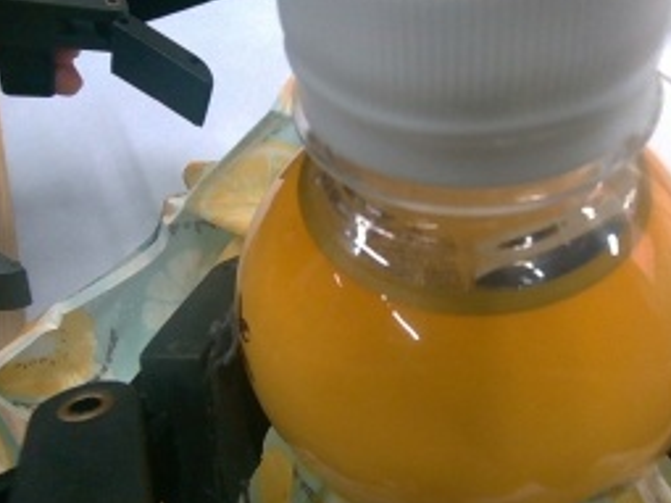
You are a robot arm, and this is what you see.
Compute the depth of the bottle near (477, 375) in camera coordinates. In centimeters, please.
5.8

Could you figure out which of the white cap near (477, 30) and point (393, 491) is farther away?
point (393, 491)

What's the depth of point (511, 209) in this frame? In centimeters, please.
5.4

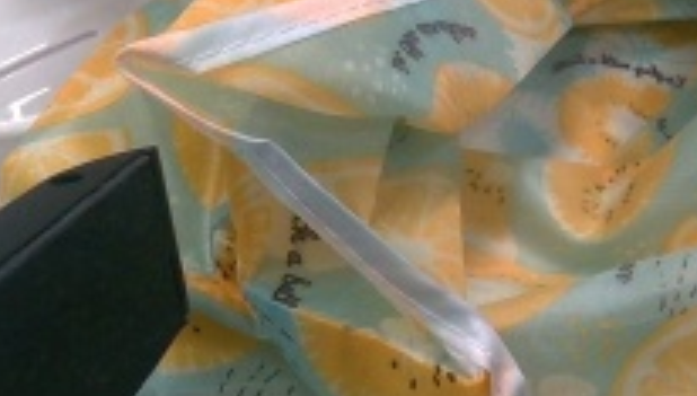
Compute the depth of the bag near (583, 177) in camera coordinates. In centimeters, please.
19.2

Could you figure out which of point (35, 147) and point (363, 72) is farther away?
point (35, 147)

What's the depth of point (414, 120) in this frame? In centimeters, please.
14.4

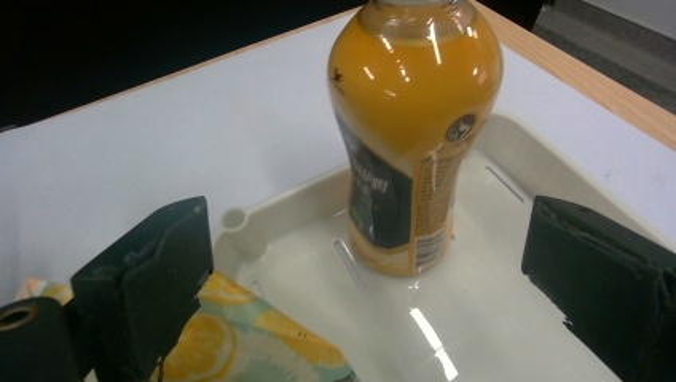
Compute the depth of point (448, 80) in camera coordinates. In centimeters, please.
10.2

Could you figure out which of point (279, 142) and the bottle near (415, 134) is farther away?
point (279, 142)

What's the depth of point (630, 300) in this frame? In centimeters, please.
6.2

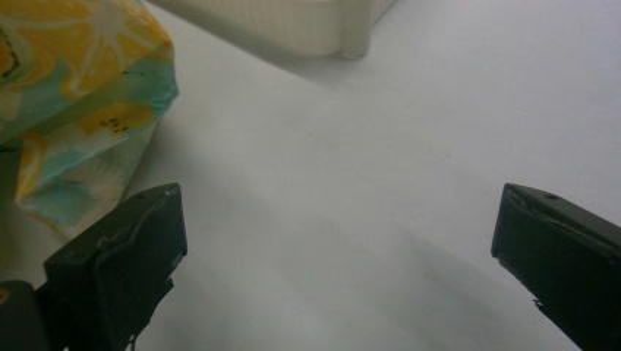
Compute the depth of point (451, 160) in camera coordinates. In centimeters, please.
13.9

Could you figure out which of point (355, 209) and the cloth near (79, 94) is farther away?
point (355, 209)

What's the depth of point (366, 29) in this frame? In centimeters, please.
15.9

